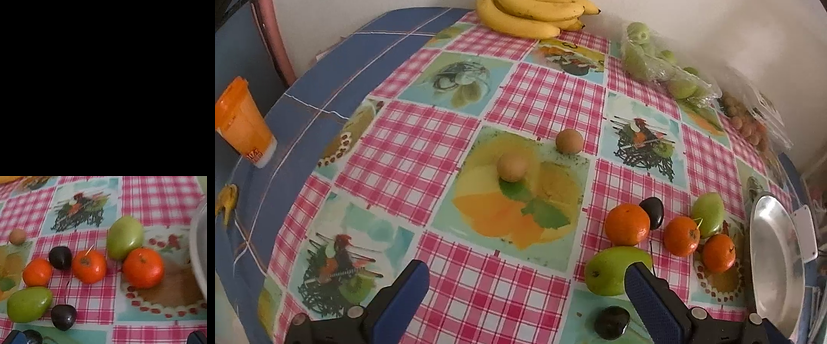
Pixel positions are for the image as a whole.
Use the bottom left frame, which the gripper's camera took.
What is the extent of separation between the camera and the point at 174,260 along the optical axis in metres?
0.202

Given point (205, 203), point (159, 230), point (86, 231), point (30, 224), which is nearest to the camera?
point (205, 203)

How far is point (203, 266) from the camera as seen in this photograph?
0.553 ft

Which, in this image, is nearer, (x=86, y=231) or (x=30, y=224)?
(x=86, y=231)

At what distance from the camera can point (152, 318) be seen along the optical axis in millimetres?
173

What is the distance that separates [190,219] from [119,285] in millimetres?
130

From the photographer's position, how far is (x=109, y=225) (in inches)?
9.87

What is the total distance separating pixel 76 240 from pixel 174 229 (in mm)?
127

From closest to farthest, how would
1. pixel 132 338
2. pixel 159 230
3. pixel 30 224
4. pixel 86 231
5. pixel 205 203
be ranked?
pixel 132 338, pixel 205 203, pixel 159 230, pixel 86 231, pixel 30 224

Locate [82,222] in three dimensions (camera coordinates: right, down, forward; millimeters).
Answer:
(-30, -55, 268)

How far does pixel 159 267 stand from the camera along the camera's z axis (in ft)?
0.563

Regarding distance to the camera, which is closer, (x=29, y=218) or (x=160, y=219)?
(x=160, y=219)

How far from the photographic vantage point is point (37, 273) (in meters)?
0.202

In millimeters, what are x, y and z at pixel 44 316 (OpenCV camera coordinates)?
(-68, 64, 201)

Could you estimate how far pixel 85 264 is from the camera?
190 mm

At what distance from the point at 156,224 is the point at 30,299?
176mm

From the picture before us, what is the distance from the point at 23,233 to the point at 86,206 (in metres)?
0.104

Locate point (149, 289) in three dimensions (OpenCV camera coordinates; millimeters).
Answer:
(48, 31, 191)

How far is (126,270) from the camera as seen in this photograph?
7.18 inches

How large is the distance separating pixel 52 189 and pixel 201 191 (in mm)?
260

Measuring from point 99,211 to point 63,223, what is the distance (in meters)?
0.056

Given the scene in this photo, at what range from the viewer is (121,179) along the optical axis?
0.993ft

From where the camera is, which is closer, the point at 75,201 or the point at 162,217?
the point at 162,217
